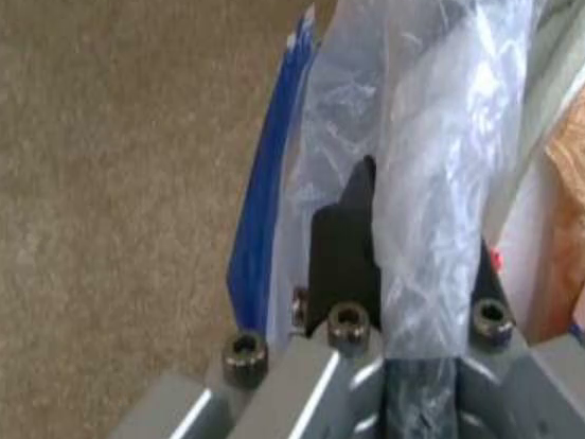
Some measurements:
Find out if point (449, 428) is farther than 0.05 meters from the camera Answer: Yes.
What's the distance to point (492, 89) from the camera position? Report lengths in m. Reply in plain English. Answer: Around 0.099 meters.
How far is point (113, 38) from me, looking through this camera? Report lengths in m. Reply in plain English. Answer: I'd say 0.545 meters.
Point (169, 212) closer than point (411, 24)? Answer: No.
